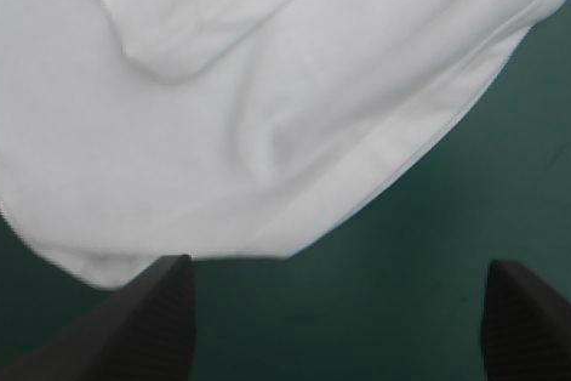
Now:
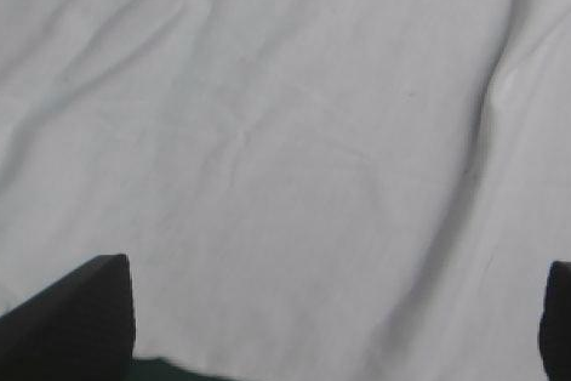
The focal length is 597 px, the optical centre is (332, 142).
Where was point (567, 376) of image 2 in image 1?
on the gripper
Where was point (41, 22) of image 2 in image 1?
out of view
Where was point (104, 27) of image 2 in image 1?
out of view
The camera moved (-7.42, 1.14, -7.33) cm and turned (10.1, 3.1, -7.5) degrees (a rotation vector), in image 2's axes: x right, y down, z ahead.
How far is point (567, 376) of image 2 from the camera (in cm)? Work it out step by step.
Match in image 1: it moves with the camera, so can't triangulate
Depth by eye ≈ 11.1 cm
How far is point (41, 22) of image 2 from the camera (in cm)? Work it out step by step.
Match in image 1: out of view, so can't triangulate
Depth by eye ≈ 36.2 cm
